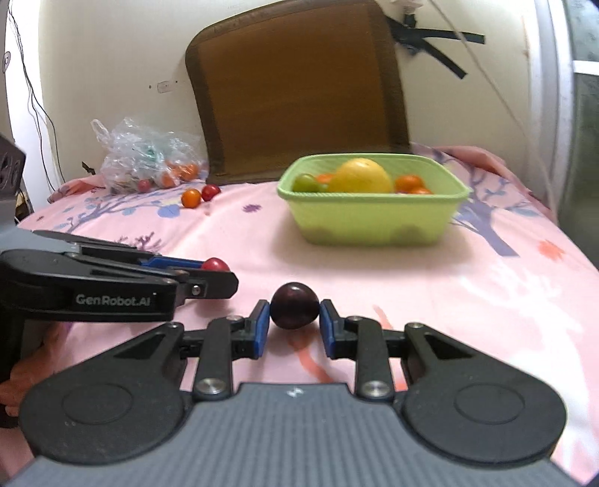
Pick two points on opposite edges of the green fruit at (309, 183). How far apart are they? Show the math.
Physical size ≈ 2.5 cm
Opposite edges: (293, 183), (318, 183)
Size in the image = 318 - 293 = 25 px
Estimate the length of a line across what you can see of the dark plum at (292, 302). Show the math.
Physical size ≈ 2.4 cm
Opposite edges: (284, 284), (303, 326)
Size in the image = √((303 - 284)² + (326 - 284)²) = 46 px
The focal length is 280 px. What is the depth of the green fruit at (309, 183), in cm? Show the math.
Depth = focal length · physical size / size in the image = 280 · 2.5 / 25 = 28.0 cm
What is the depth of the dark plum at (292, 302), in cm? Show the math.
Depth = focal length · physical size / size in the image = 280 · 2.4 / 46 = 14.6 cm
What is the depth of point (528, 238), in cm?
22.0
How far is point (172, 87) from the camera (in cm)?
50.7
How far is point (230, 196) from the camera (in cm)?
38.3
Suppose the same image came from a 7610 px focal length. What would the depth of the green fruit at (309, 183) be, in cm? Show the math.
Depth = focal length · physical size / size in the image = 7610 · 2.5 / 25 = 761.0 cm
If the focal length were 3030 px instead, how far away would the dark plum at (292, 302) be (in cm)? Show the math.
Depth = focal length · physical size / size in the image = 3030 · 2.4 / 46 = 158.1 cm
